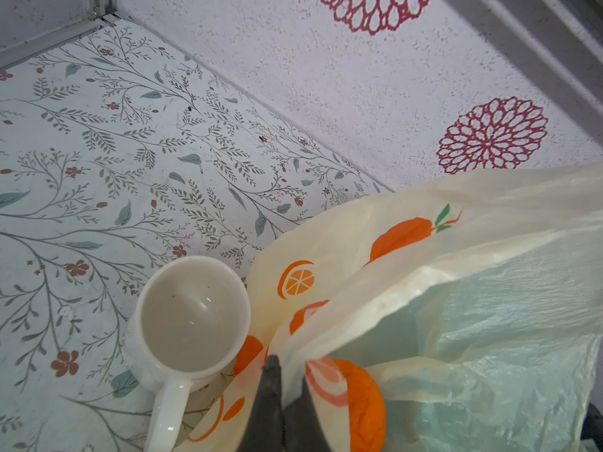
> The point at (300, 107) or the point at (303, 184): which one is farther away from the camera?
point at (300, 107)
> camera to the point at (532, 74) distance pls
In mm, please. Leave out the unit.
422
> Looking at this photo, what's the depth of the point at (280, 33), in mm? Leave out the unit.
439
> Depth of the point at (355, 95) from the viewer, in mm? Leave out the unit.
491
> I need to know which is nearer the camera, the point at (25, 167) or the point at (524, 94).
point at (25, 167)
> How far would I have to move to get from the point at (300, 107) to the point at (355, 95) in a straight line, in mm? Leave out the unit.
109
